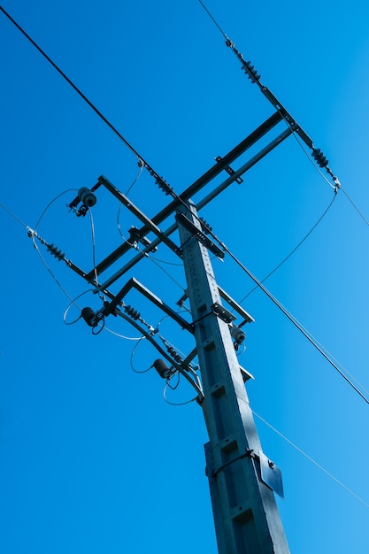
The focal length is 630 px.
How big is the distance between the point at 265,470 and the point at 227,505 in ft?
1.33

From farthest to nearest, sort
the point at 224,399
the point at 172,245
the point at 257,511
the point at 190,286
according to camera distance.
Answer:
1. the point at 172,245
2. the point at 190,286
3. the point at 224,399
4. the point at 257,511

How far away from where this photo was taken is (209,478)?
15.9 ft

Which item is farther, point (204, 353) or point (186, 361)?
point (186, 361)

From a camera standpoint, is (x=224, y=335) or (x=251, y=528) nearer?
(x=251, y=528)

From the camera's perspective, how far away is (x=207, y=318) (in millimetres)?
6113

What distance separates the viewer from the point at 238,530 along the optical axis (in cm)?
438

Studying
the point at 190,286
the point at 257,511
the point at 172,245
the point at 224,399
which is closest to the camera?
the point at 257,511

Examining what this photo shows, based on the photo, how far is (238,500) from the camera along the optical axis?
455 cm

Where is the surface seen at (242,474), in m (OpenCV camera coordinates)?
(0.43, 1.46, 4.66)

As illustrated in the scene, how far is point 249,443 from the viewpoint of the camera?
477 centimetres

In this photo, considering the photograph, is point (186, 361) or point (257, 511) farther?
point (186, 361)

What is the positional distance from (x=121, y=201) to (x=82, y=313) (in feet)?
5.03

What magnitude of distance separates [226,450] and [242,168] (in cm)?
478

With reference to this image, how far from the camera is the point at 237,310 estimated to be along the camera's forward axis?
9.03 meters

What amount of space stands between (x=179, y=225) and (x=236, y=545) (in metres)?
4.43

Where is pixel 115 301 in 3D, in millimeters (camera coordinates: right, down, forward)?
(-868, 306, 7902)

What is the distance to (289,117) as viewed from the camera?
8734 millimetres

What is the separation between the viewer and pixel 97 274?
9242mm

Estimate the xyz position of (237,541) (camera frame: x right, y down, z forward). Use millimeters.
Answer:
(362, 1800, 4285)

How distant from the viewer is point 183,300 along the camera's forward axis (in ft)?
30.1

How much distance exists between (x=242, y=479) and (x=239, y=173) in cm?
502

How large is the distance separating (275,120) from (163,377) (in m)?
3.89
